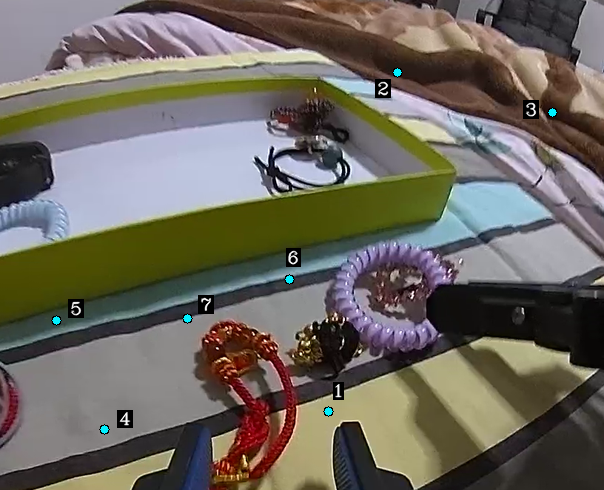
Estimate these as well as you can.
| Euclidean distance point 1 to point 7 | 6 cm |
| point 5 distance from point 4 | 5 cm |
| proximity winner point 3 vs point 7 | Point 7 |
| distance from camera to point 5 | 16 cm |
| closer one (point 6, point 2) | Point 6 |
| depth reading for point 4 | 13 cm |
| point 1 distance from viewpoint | 15 cm |
